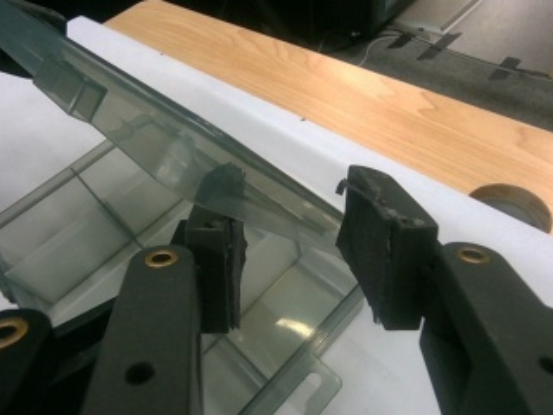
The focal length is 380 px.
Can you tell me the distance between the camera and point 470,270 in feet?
0.23

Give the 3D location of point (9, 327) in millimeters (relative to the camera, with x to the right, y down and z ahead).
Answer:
(-42, 19, 57)

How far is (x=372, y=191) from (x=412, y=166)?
0.21m

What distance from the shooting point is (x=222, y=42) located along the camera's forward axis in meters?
0.43

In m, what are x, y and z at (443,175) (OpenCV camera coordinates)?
(0.119, -0.023, 0.270)

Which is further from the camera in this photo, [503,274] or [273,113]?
[273,113]

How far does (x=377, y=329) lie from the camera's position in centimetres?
19.3

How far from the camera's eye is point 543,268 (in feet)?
0.65

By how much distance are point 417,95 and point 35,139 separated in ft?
1.15

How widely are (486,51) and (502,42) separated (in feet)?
0.26

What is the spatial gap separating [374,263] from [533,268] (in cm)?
16.4

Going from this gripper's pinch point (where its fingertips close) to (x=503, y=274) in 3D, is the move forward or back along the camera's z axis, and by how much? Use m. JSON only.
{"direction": "back", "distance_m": 0.045}

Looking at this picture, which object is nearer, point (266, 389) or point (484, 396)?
point (484, 396)

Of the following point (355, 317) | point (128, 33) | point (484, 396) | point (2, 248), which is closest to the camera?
point (484, 396)

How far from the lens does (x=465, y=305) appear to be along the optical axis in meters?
0.06

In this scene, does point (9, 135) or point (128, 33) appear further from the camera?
point (128, 33)

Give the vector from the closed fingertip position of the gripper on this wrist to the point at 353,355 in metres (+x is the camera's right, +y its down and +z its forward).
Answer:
(0.032, 0.067, 0.075)

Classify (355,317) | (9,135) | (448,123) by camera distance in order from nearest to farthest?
1. (355,317)
2. (448,123)
3. (9,135)

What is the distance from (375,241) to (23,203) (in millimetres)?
240

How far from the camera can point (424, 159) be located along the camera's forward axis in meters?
0.28

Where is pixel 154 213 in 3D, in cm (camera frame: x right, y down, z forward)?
(-8.3, 0.4, 25.5)

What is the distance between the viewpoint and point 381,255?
0.261ft

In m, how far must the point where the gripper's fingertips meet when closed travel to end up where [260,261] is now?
0.09

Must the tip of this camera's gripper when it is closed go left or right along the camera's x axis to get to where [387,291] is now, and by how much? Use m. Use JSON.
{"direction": "right", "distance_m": 0.017}

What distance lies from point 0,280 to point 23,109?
0.25 metres

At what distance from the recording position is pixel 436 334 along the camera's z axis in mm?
72

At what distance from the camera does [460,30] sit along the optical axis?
4.980ft
